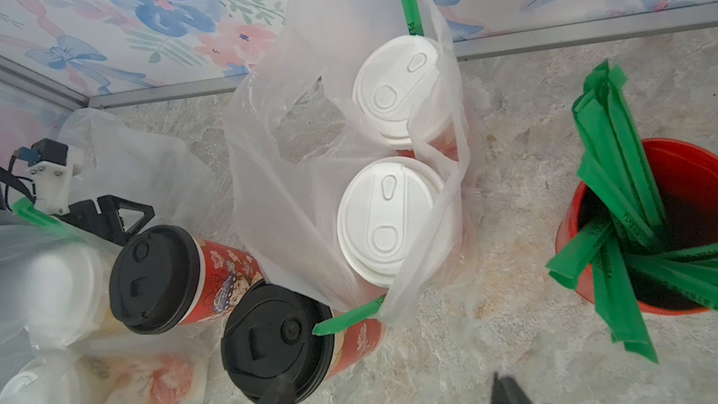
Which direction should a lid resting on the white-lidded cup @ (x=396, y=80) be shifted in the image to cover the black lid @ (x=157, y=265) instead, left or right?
left
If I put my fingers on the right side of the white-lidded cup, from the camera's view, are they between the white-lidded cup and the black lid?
no
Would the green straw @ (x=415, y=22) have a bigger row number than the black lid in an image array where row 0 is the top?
no
